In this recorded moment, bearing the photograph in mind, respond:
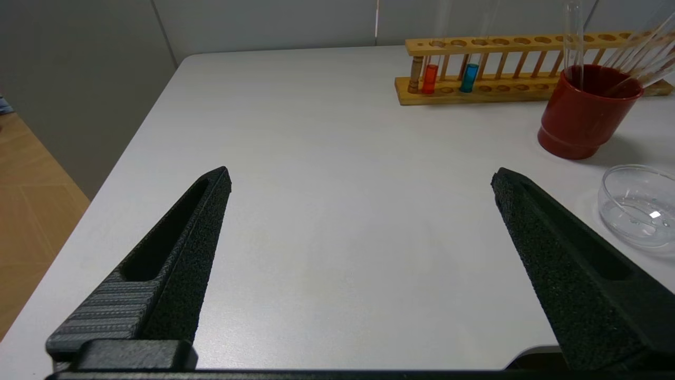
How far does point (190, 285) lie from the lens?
0.090 metres

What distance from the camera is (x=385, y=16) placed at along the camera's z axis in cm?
65.2

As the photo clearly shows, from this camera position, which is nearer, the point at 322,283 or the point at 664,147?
the point at 322,283

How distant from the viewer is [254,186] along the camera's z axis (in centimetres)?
40.6

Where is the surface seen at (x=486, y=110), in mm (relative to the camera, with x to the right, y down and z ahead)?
(224, -113, 497)

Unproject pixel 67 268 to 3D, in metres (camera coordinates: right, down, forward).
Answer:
(-0.267, 0.081, 0.338)

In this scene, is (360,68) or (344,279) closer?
(344,279)

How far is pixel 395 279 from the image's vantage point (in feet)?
1.033

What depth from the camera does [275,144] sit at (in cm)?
46.0

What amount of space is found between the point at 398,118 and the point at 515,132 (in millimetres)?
159

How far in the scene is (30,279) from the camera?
1.263 meters

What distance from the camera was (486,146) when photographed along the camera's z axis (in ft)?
1.447

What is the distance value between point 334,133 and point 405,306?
0.256 metres

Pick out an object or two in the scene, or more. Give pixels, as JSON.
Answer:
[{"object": "wooden rack", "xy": [506, 68]}]

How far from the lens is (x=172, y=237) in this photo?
9.0 cm

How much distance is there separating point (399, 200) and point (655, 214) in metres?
0.269

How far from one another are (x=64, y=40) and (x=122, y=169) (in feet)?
1.368
